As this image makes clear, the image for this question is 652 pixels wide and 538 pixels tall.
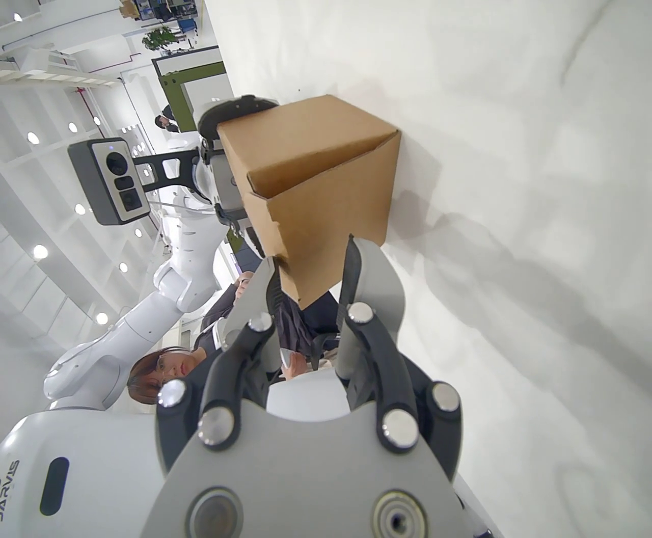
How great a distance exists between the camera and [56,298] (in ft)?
12.25

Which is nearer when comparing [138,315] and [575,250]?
[575,250]

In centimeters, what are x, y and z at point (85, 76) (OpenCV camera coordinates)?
(-485.2, -369.8, 462.6)

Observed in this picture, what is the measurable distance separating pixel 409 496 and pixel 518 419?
110 millimetres

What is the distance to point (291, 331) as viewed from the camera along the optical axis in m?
0.87

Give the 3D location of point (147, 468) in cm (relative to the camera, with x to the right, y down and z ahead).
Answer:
(-23.2, 29.8, 30.1)

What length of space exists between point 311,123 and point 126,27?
20.891ft

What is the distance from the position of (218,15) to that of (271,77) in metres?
0.25

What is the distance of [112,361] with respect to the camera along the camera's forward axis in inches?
18.78

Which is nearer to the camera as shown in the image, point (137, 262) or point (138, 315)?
point (138, 315)

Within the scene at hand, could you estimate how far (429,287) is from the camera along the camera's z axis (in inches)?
5.64

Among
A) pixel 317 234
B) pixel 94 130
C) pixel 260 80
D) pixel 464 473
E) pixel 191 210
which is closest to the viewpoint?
pixel 317 234

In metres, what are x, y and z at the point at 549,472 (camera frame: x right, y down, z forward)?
(0.112, 0.106, 0.097)

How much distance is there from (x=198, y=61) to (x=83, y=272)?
4.99 meters

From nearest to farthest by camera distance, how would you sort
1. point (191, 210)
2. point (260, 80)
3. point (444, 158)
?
point (444, 158) < point (260, 80) < point (191, 210)

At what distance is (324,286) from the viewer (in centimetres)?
14.9

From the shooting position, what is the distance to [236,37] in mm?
324

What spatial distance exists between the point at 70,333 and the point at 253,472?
5.75 metres

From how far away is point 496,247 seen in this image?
90mm

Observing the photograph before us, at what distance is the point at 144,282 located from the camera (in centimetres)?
580.9

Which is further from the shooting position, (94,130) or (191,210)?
(94,130)

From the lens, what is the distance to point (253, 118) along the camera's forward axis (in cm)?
14.1

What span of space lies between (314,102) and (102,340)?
0.62m
